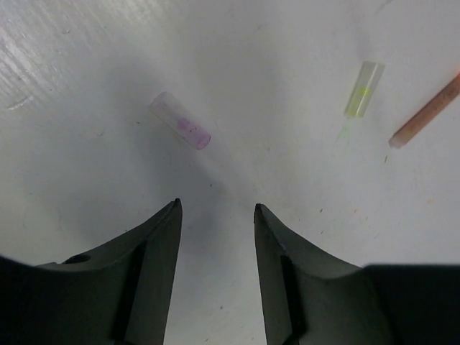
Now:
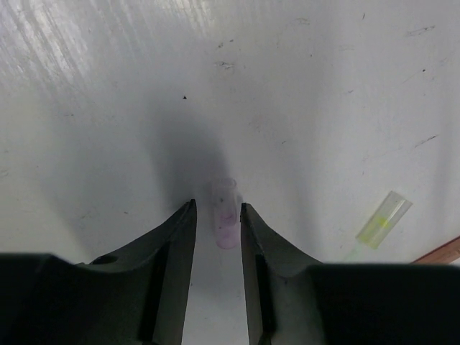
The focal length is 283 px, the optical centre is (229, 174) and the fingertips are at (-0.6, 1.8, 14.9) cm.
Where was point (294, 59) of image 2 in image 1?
out of view
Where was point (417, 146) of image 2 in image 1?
[379, 10]
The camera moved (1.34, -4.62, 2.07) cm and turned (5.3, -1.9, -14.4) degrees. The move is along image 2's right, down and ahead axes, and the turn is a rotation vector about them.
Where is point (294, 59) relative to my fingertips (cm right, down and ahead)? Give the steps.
In image 1: out of view, so can't triangulate
Estimated depth ≈ 13.1 cm
Right of the camera = (x − centre x) × depth ÷ focal length = (294 − 229) × 13.1 ÷ 283 = 3.0 cm
Down from the camera = (y − centre y) × depth ÷ focal length = (59 − 174) × 13.1 ÷ 283 = -5.3 cm
From the fingertips = (right, down, depth) − fingertips = (3.0, -5.3, 13.1) − (-0.6, 1.8, 14.9) = (3.6, -7.1, -1.8) cm
Would the fingertips close on that exact spot? no
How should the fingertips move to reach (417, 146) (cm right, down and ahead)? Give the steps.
In image 1: (379, 10)
Lens distortion: small
Corrected for the turn = (379, 10) rotated by (-5.3, 1.9, 14.4) degrees = (417, 82)
Disparity in y = 82 − 146 = -64 px
Pixels from centre = 82 − 174 = -92 px
Depth = (focal length × move down − pixels from centre × move ahead) ÷ disparity = (283 × (-4.62) − (-92) × 2.07) ÷ (-64) = (-1307.46 − (-190.44)) ÷ (-64) = -1117.02 ÷ (-64) = 17.5 cm
Right of the camera ≈ 11.8 cm
Down from the camera ≈ -1.7 cm
From the fingertips = (right, down, depth) − fingertips = (11.8, -1.7, 17.5) − (-0.6, 1.8, 14.9) = (12.4, -3.5, 2.6) cm
Would the fingertips close on that exact spot? no
